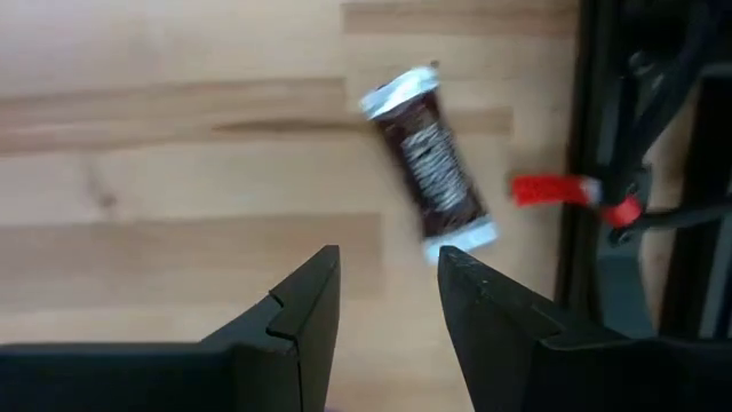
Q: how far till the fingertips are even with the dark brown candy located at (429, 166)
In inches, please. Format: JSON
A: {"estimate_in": 2}
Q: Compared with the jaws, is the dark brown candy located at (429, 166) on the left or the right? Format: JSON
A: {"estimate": "right"}
